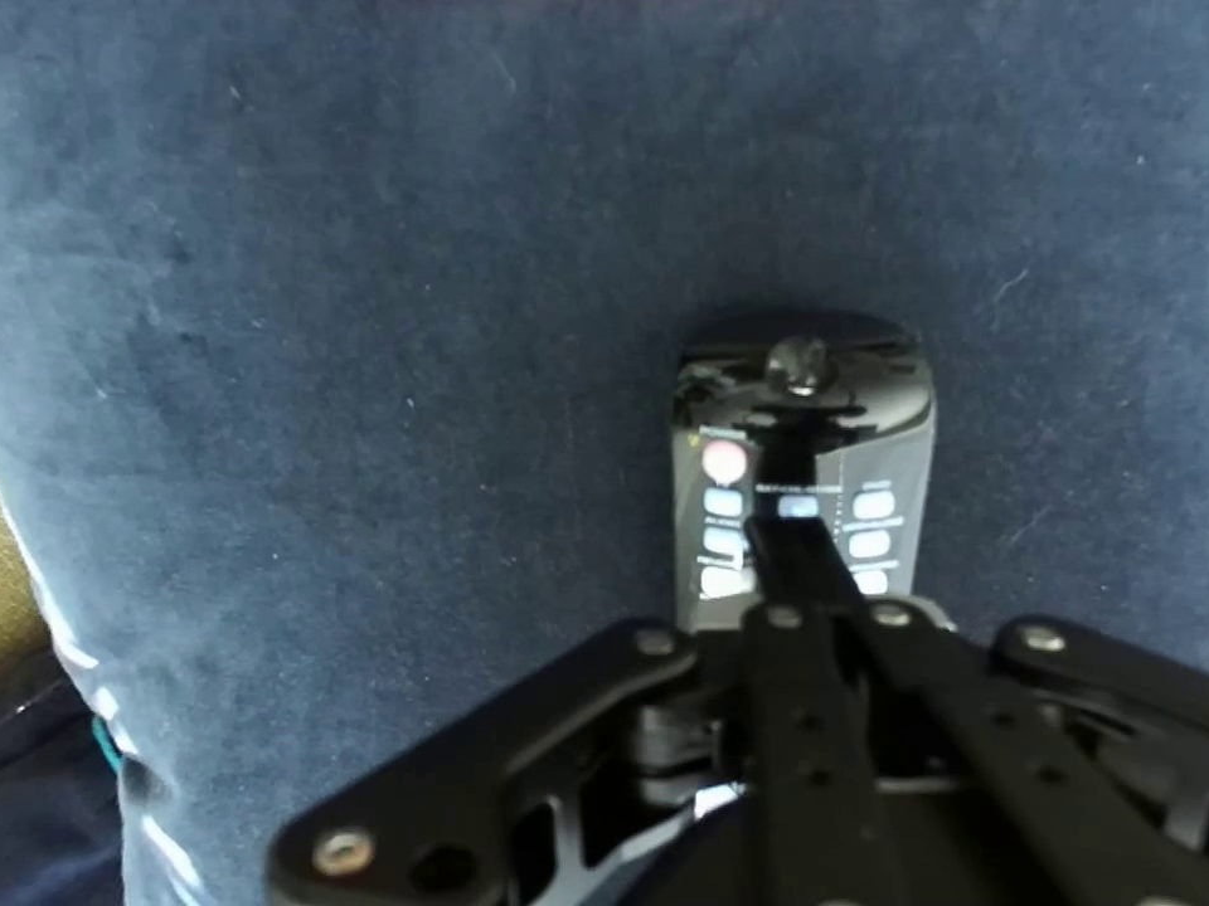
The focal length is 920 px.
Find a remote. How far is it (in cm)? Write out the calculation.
Position in the image: (804, 394)
Edges: (676, 474), (929, 466)
Size in pixels = sqrt((929 - 676)**2 + (474 - 466)**2) = 253 px
True size ~ 4.9 cm
Distance = focal length * true size / size in pixels = 920 * 4.9 / 253 = 17.8 cm
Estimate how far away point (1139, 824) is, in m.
0.079
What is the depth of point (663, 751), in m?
0.122
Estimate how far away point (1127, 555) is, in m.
0.239
